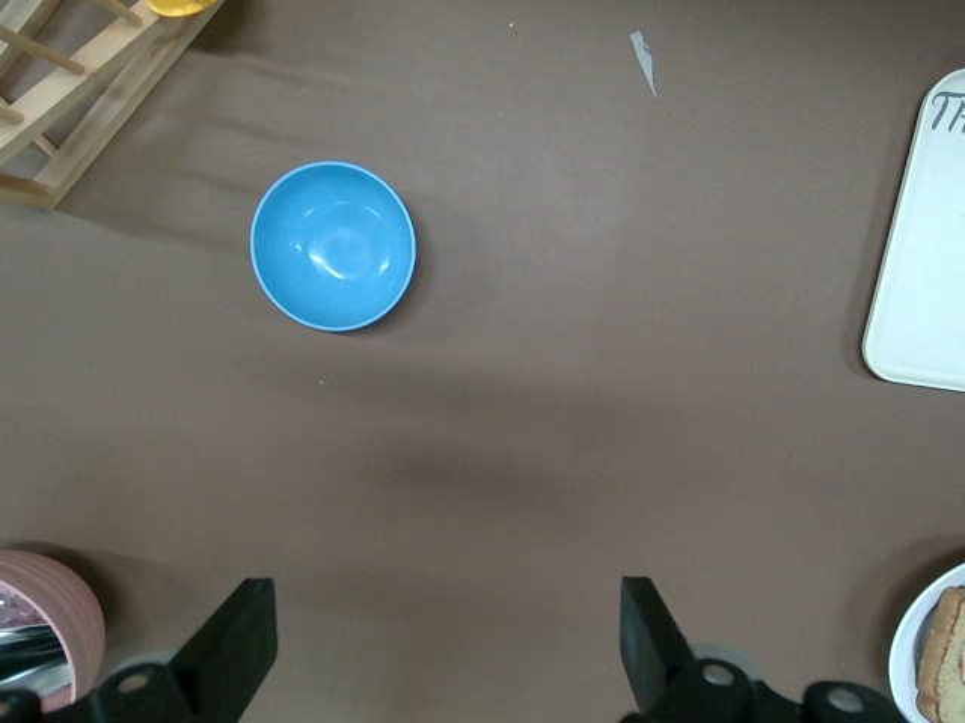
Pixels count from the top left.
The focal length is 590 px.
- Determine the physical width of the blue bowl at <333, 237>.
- To fit around the blue bowl at <333, 237>, the fingers should spread 134 mm.
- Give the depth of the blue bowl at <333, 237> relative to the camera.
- The blue bowl at <333, 237> appears at a camera distance of 506 mm.
